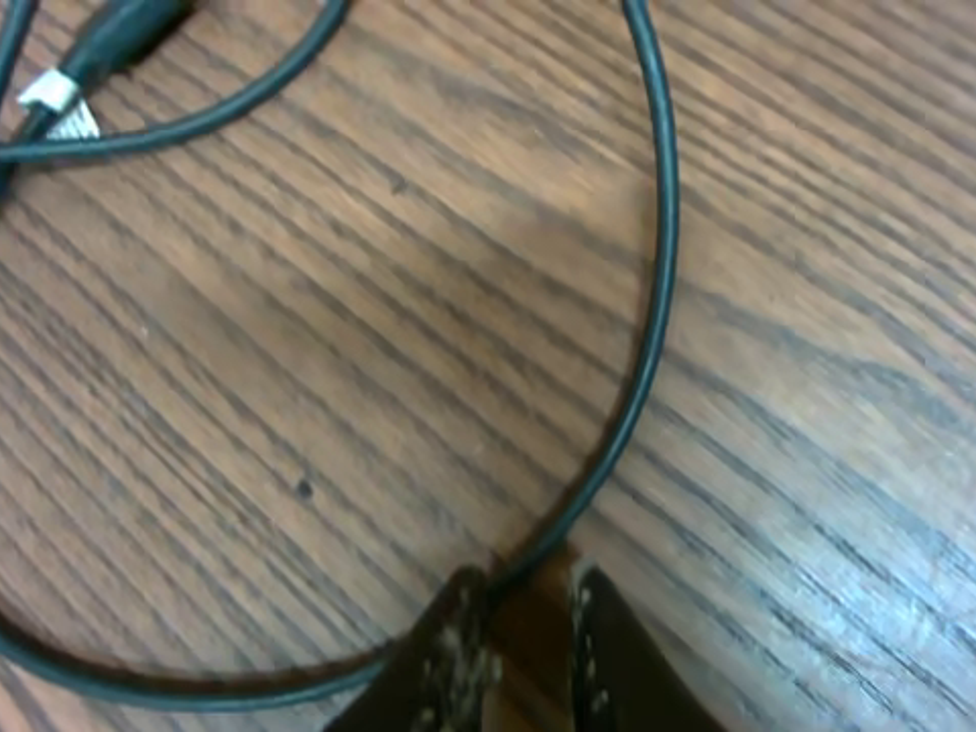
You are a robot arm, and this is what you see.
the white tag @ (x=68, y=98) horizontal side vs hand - Left
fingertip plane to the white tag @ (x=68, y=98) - 6.0 centimeters
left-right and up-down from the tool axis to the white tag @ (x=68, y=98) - 8.6 centimeters to the left, then 6.4 centimeters up
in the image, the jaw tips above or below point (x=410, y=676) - Above
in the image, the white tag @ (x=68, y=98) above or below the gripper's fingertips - Above
